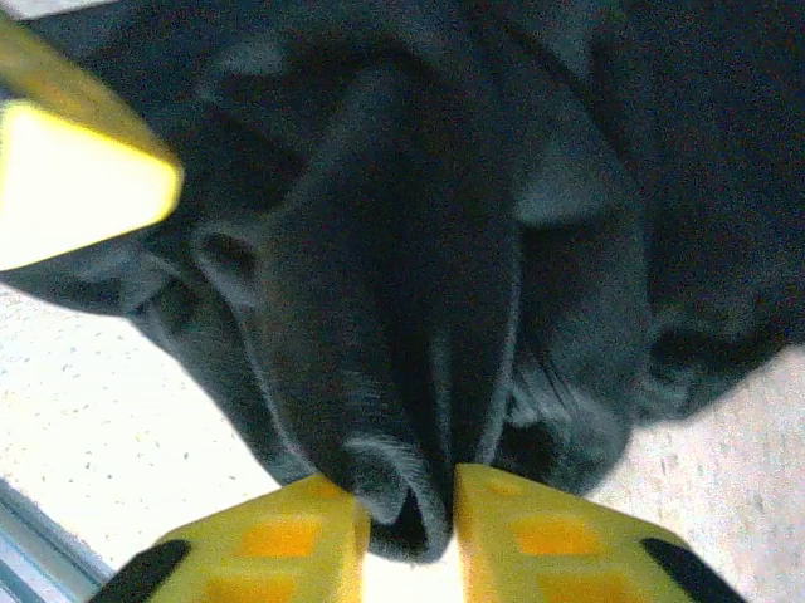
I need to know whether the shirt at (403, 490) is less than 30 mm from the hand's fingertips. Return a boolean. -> true
